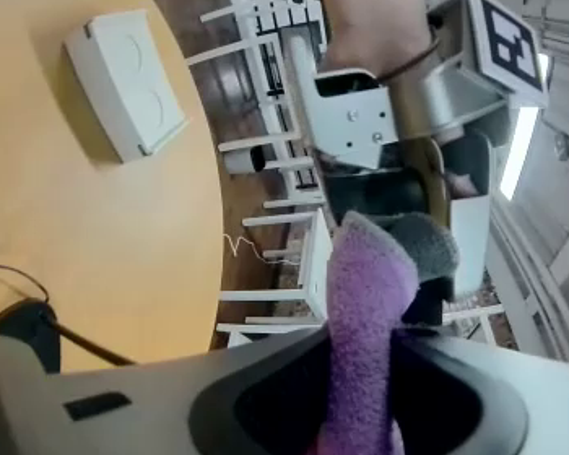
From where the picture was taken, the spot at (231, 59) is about 2.14 meters away.
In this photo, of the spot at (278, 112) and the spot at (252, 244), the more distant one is the spot at (278, 112).
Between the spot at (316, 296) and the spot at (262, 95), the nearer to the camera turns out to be the spot at (316, 296).
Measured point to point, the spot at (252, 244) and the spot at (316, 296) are 1.00 meters apart.
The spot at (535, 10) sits 0.92 meters from the camera.
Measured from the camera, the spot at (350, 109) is 0.12 meters away.
